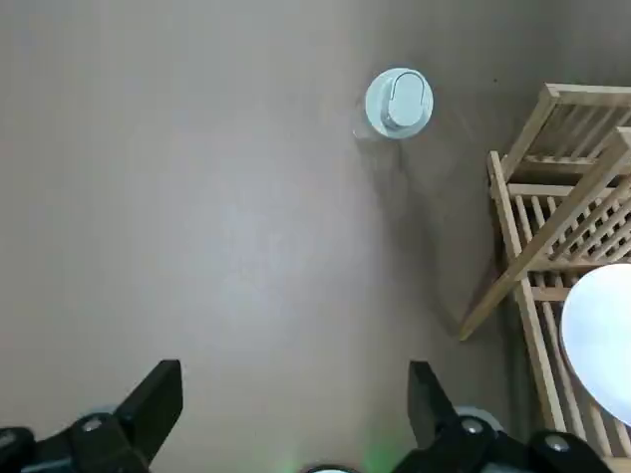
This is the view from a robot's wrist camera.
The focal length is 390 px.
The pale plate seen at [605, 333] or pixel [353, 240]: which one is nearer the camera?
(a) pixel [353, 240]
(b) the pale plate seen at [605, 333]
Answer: b
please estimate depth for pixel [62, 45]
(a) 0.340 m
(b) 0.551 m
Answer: b
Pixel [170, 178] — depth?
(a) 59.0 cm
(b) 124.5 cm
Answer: a
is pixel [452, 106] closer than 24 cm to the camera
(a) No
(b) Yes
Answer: a
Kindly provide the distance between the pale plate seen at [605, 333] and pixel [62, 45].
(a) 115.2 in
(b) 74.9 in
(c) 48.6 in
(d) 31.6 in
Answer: d
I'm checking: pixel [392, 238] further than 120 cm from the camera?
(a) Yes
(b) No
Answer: b
